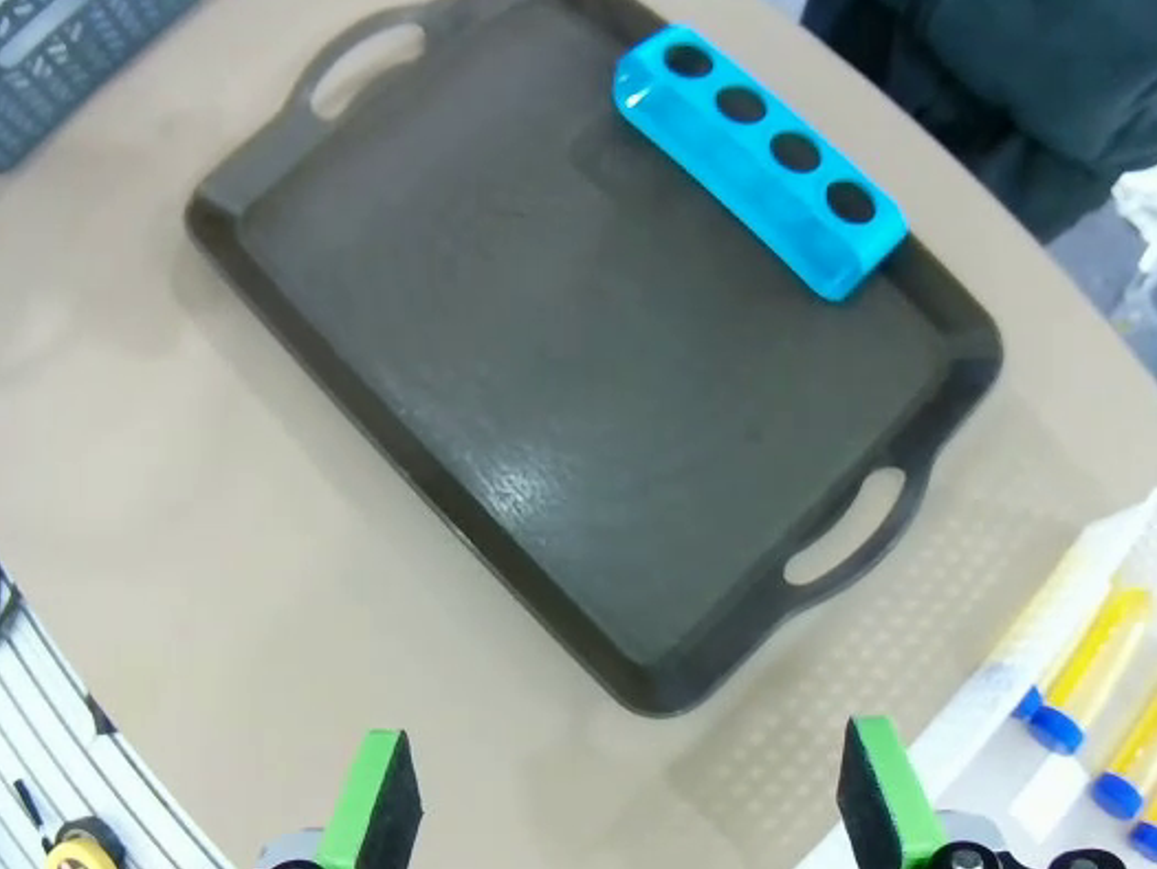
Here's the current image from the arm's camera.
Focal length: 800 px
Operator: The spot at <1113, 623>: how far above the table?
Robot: 1.0 in
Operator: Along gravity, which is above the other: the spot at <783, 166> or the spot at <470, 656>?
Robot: the spot at <783, 166>
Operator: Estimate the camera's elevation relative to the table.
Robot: 15.8 in
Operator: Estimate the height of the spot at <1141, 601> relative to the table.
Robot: 1.1 in
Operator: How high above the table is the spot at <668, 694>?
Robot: 0.7 in
